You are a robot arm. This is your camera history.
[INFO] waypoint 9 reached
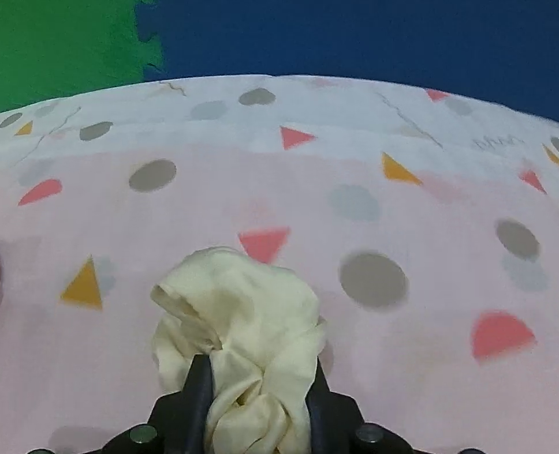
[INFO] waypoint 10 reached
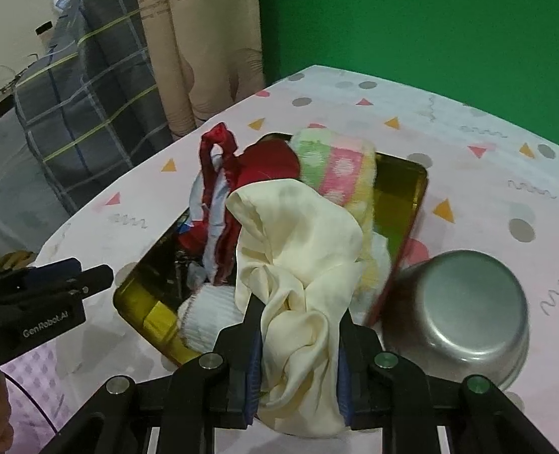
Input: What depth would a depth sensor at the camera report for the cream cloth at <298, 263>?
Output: 122 millimeters
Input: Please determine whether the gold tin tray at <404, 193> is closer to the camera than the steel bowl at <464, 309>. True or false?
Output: false
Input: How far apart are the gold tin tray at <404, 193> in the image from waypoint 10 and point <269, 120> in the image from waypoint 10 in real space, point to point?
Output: 244 millimeters
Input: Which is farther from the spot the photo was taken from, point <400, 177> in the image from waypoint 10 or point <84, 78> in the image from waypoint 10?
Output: point <84, 78> in the image from waypoint 10
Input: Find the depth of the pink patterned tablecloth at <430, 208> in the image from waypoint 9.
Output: 193 millimeters
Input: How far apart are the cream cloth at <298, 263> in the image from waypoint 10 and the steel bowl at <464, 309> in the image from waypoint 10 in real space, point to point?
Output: 125 millimeters
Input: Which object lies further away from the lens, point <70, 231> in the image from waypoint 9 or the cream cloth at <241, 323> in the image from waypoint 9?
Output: point <70, 231> in the image from waypoint 9
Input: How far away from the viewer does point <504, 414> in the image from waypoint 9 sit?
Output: 105 millimeters
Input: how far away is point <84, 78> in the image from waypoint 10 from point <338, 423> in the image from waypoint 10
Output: 790 millimeters
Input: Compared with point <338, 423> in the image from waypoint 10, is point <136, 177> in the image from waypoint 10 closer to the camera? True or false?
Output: false
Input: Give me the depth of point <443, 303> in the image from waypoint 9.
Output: 145 millimeters
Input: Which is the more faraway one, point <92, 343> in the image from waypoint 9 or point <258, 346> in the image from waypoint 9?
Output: point <92, 343> in the image from waypoint 9
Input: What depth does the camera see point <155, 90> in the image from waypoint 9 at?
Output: 318 millimeters
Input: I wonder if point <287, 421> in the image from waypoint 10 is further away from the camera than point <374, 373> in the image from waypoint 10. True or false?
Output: true
